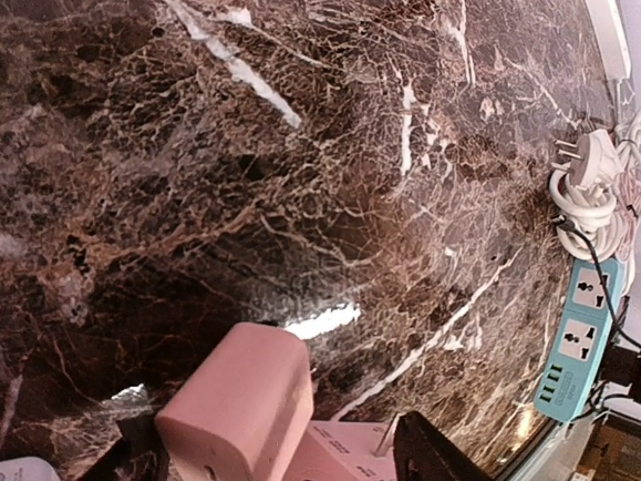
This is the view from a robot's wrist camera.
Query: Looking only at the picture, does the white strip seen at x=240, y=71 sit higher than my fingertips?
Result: Yes.
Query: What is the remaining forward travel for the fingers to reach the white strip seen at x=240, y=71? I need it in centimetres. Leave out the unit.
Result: 6.1
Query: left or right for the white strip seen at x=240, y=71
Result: left
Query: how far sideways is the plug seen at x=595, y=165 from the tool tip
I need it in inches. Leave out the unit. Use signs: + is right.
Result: 6.8
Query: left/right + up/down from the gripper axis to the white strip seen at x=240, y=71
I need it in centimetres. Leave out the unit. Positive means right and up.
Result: [-1.4, 8.8]
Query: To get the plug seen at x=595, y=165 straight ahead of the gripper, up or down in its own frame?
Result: up
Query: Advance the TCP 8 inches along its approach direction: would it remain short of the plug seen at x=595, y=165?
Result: No.
